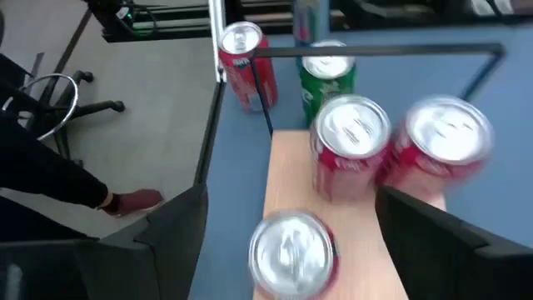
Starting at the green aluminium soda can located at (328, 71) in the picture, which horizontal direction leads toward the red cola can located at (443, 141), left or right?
right
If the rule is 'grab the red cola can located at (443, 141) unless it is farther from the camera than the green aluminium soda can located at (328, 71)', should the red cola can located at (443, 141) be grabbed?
yes
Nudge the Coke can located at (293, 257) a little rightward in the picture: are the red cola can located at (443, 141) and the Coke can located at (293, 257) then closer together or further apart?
closer together
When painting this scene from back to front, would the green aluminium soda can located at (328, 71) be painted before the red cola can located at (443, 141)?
yes
